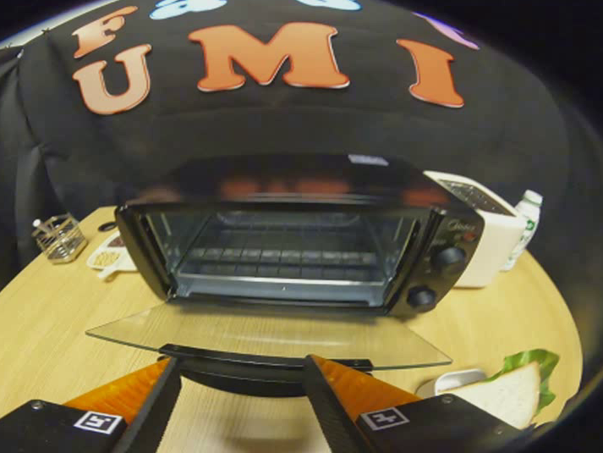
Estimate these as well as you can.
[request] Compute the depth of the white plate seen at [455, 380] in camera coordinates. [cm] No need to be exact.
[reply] 24 cm
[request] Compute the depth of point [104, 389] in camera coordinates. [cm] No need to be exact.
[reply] 7 cm
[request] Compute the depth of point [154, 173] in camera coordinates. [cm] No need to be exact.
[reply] 73 cm
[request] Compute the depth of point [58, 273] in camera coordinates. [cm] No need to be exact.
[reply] 44 cm
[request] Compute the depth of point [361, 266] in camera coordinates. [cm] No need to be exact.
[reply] 39 cm
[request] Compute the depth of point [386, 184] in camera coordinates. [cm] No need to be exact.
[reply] 30 cm
